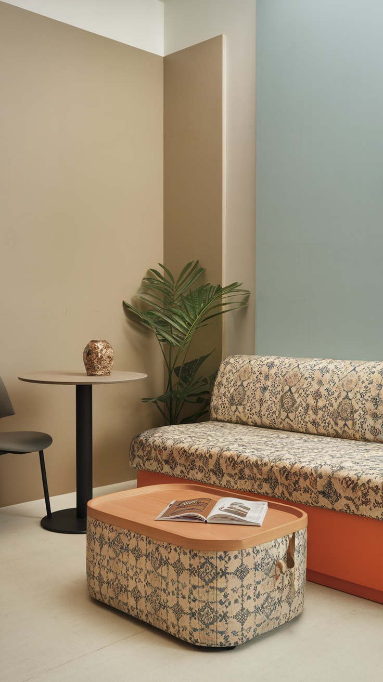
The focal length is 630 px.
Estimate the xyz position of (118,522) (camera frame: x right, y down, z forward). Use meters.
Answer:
(-0.26, 0.65, 2.27)

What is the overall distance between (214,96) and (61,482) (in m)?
2.70

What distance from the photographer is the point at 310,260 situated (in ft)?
12.1

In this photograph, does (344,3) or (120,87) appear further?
(120,87)

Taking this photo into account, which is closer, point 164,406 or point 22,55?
point 22,55

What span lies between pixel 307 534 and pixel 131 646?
947 mm

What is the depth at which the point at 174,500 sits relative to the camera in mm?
2557

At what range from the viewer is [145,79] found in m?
4.42

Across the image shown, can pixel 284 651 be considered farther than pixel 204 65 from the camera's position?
No

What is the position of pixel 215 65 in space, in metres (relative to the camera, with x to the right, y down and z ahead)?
(0.16, -1.82, 4.18)

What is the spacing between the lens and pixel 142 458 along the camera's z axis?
3467 mm

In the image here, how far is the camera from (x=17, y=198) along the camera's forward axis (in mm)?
3711

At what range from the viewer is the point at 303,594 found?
2.29 metres

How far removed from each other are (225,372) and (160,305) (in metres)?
0.87

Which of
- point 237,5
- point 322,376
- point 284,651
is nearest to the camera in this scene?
point 284,651

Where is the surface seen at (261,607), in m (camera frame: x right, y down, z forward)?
(0.23, 0.87, 2.07)

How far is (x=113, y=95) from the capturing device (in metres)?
4.21

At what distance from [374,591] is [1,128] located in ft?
10.1

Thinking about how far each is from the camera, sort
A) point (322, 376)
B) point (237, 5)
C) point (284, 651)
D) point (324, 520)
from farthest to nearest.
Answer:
1. point (237, 5)
2. point (322, 376)
3. point (324, 520)
4. point (284, 651)

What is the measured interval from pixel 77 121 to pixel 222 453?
92.1 inches

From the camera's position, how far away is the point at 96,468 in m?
4.16

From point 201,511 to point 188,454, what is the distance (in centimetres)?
91

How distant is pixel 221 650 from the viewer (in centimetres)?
206
